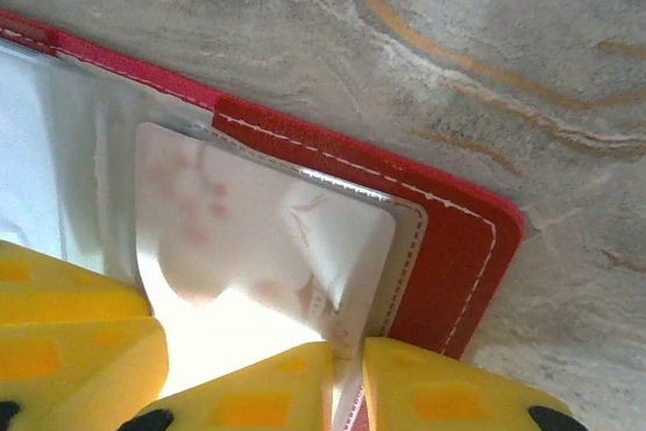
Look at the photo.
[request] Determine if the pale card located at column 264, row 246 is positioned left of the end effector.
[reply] yes
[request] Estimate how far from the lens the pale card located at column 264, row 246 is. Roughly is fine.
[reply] 9 centimetres
